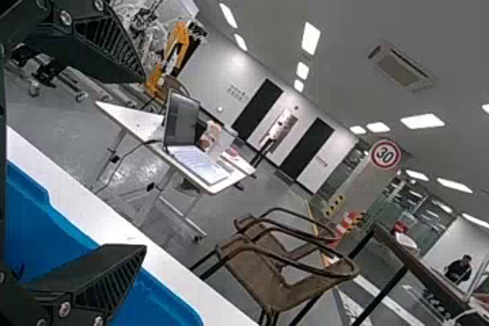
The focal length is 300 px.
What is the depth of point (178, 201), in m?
2.725
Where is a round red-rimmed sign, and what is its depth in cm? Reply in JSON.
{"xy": [385, 154], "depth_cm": 464.9}
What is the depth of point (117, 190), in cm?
227.3
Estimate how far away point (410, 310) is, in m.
5.052
